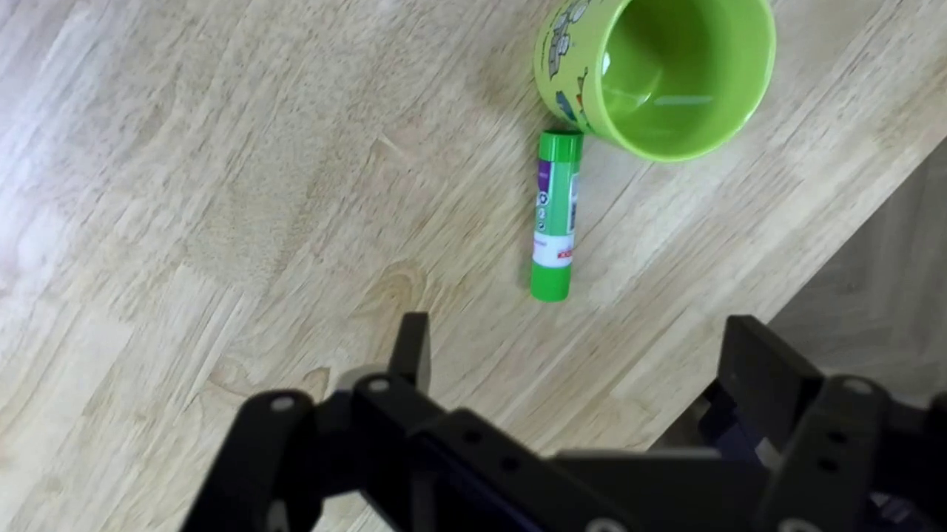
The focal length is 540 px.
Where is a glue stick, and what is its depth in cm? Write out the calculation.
Location: (555, 215)
Endpoints: (549, 301), (561, 131)
Span in the image = sqrt((561 - 549)**2 + (301 - 131)**2) = 170 px
Physical span ~ 10.8 cm
Distance = focal length * physical span / span in the image = 540 * 10.8 / 170 = 34.3 cm
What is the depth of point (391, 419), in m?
0.105
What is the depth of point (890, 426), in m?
0.110
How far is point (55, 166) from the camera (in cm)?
29.0
